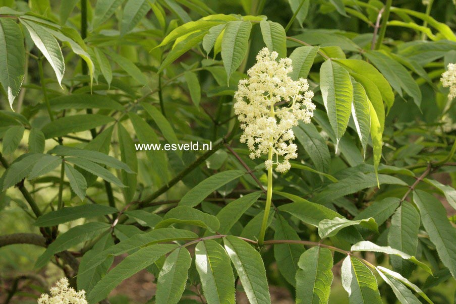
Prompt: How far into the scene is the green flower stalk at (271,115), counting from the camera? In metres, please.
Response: about 0.599 metres

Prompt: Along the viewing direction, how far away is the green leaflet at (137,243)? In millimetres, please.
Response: about 577 millimetres

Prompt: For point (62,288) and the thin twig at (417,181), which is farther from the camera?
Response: the thin twig at (417,181)

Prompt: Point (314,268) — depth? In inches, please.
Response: about 22.6 inches

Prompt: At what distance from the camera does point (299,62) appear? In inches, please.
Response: about 24.1 inches

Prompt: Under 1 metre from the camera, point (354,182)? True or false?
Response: true

